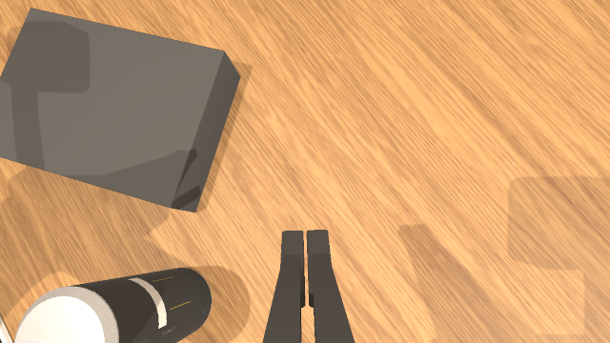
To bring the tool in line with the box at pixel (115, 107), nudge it left.
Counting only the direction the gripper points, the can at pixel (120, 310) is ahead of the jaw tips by 20 mm.
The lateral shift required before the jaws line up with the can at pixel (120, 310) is 91 mm to the left.
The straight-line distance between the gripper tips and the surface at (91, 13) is 359 mm.
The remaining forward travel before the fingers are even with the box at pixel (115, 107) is 173 mm.
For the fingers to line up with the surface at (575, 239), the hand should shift 208 mm to the right.
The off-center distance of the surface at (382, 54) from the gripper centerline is 73 mm to the right.
